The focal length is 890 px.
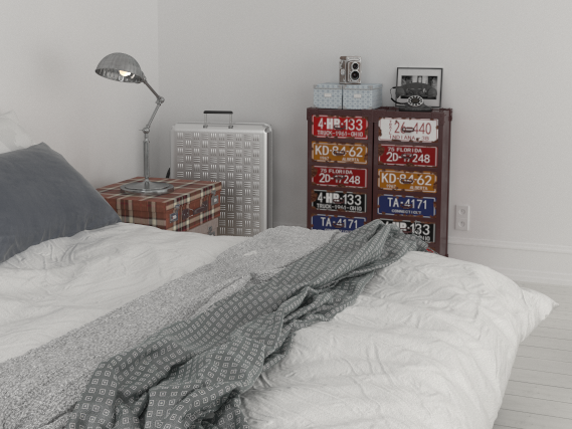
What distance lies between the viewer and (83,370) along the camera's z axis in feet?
6.61

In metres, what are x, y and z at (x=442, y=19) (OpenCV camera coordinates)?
(0.86, -1.07, 4.85)

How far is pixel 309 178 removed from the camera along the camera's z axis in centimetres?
499

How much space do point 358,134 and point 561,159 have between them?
3.54 feet

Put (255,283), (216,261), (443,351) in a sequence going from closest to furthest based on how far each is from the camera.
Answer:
1. (443,351)
2. (255,283)
3. (216,261)

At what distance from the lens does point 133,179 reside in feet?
15.9

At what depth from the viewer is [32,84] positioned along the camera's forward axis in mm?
4280

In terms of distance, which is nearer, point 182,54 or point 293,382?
point 293,382

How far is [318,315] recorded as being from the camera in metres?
2.54

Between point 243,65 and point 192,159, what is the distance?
2.14ft

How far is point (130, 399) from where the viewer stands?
6.29 ft

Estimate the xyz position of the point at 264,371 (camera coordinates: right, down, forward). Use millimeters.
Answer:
(-52, 379, 2199)

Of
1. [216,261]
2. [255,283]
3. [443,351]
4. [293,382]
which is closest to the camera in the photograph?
[293,382]

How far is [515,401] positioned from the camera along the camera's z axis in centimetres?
336

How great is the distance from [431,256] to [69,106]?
2.24m

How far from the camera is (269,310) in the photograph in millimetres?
2516

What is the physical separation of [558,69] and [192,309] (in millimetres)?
2942

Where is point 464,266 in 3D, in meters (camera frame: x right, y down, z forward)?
(0.63, 0.18, 3.19)

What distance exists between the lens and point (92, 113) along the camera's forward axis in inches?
190

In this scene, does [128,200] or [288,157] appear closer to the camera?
[128,200]

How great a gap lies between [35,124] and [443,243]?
2265mm

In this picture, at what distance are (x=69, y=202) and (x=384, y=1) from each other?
7.67 feet
